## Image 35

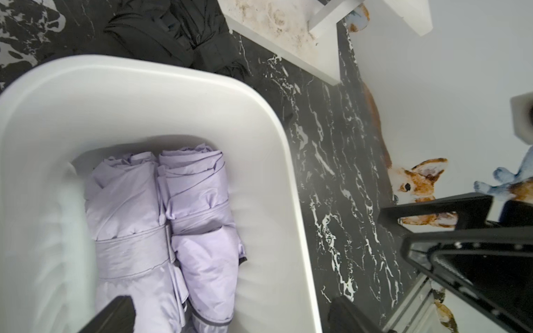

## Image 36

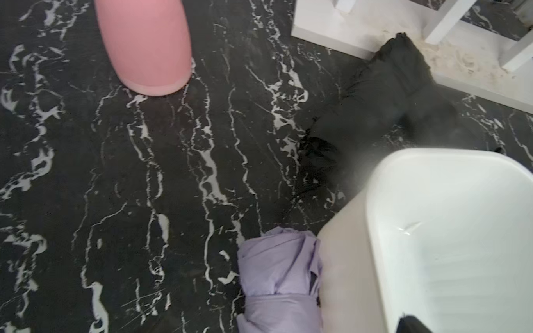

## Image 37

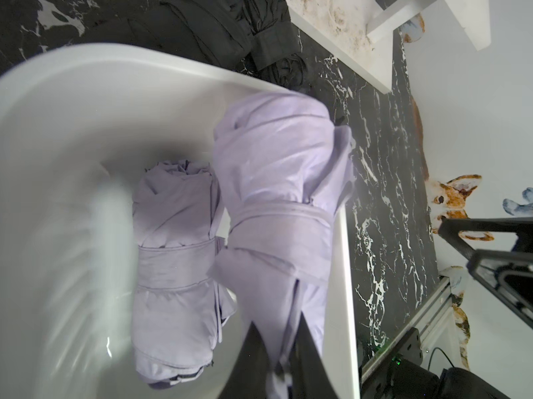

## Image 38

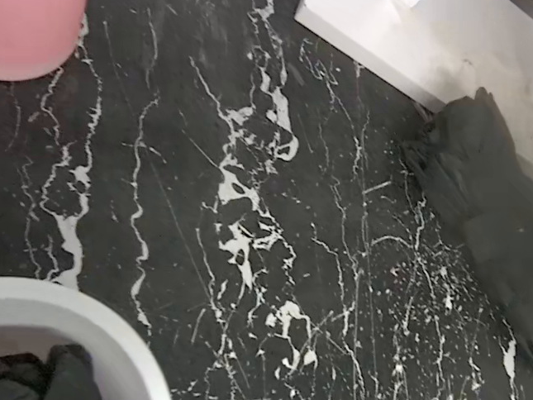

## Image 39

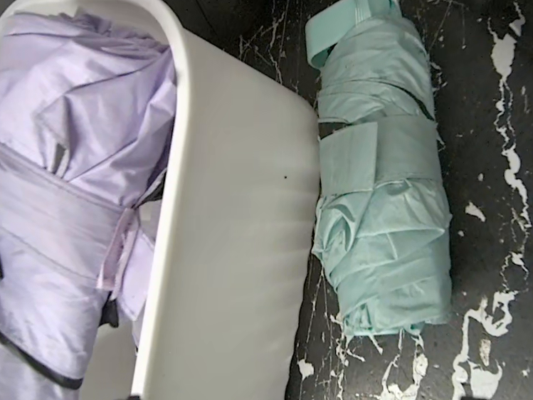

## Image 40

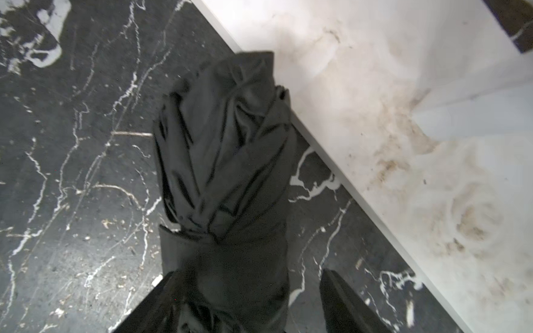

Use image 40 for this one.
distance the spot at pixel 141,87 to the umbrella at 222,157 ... 0.099 meters
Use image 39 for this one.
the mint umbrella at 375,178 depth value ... 0.217 meters
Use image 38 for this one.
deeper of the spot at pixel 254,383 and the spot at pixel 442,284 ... the spot at pixel 442,284
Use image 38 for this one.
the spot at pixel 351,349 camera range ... 0.354 meters
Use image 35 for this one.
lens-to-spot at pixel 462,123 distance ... 0.527 meters
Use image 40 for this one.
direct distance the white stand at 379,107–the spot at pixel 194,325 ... 0.163 meters
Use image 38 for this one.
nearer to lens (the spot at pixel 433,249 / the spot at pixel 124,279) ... the spot at pixel 124,279
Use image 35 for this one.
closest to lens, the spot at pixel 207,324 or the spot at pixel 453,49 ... the spot at pixel 207,324
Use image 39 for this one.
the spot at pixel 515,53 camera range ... 0.230 meters
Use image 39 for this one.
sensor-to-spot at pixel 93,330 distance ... 0.218 meters
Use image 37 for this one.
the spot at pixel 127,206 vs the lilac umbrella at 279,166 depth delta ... 0.101 meters
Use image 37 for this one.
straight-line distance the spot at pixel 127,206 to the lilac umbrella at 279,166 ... 0.158 meters
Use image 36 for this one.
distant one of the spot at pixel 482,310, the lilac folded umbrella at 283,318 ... the spot at pixel 482,310
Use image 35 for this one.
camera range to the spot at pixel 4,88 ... 0.168 meters
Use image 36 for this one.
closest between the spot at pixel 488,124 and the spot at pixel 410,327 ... the spot at pixel 410,327
